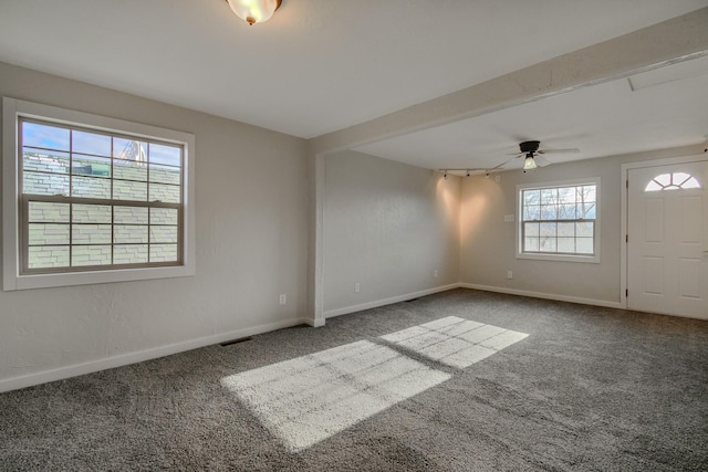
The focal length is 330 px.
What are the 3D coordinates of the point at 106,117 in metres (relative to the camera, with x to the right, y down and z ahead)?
(-2.14, -1.03, 2.87)

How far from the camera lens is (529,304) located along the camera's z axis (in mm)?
5469

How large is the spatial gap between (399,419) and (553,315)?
3.66 m

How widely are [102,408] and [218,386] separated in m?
0.74

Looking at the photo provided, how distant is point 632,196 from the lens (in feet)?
16.6

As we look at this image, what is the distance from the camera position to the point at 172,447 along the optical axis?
1.89 metres

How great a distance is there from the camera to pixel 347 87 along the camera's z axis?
9.23 feet

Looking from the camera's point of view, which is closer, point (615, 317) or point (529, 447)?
point (529, 447)

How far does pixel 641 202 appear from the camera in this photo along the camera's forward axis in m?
4.99

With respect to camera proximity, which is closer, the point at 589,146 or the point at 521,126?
the point at 521,126

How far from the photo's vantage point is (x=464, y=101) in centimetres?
278

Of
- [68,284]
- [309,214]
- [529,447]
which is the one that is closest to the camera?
[529,447]

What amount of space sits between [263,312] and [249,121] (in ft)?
7.26

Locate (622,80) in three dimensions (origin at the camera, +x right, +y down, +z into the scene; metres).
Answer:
(2.15, -1.25, 2.65)

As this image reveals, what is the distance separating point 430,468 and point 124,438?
1.78m

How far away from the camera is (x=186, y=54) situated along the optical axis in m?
2.30

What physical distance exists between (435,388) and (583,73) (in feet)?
8.10

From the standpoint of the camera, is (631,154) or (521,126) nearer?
(521,126)

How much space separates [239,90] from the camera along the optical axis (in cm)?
288

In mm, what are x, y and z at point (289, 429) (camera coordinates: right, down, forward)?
(-405, 1213, 2074)

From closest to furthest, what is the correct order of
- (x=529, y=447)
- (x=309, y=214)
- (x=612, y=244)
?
(x=529, y=447)
(x=309, y=214)
(x=612, y=244)

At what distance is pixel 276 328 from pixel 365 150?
2839 mm

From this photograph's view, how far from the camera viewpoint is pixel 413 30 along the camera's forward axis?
2016 mm
